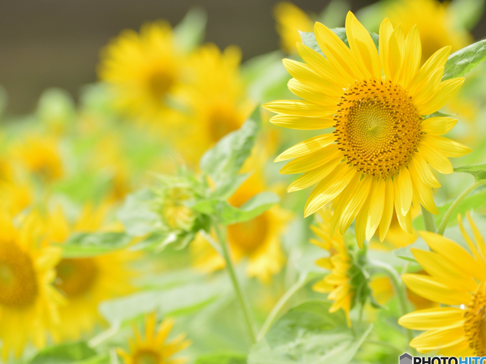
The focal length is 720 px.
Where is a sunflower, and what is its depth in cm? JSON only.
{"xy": [369, 125], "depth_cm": 47.7}
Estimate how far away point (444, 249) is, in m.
0.408
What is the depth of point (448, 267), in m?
0.412
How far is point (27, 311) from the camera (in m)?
0.675
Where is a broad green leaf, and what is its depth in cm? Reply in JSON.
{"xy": [166, 300], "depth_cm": 67.1}
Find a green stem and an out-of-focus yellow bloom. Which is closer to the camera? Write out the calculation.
Green stem: at (236, 282), depth: about 56.2 cm
Out-of-focus yellow bloom: at (88, 274), depth: about 76.1 cm
Depths: 56.2 < 76.1
Answer: green stem
